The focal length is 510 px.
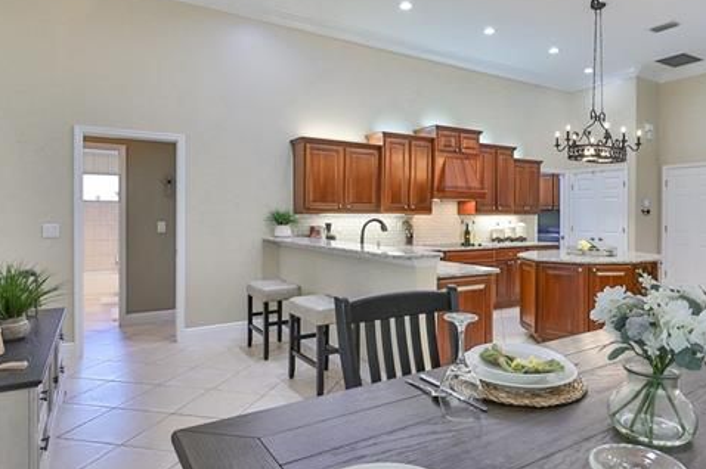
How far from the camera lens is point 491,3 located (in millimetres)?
5212

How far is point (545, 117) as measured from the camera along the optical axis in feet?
26.3

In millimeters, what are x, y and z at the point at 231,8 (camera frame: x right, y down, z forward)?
(-1229, -2393, 5409)

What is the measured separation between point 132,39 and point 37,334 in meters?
3.17

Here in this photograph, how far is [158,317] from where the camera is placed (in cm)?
651

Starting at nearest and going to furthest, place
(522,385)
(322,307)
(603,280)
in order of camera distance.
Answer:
1. (522,385)
2. (322,307)
3. (603,280)

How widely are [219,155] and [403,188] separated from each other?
2.23 m

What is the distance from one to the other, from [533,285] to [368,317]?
401 centimetres

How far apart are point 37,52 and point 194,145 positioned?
4.88 ft

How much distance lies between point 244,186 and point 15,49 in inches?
89.7

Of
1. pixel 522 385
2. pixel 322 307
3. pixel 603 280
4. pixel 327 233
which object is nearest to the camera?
pixel 522 385

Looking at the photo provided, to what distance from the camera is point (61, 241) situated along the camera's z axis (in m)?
4.81

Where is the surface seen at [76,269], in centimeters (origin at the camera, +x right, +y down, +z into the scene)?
(-246, 30, 486)

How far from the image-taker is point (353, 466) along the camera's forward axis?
39.2 inches

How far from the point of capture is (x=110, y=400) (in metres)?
3.79

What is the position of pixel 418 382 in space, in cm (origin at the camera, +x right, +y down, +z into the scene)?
(21, 44, 153)

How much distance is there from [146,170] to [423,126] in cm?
359

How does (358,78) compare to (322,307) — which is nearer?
(322,307)

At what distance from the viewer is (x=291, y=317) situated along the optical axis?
4217 mm

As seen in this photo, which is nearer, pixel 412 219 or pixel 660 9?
pixel 660 9

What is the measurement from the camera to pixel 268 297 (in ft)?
15.8

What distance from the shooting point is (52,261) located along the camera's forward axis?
15.7ft
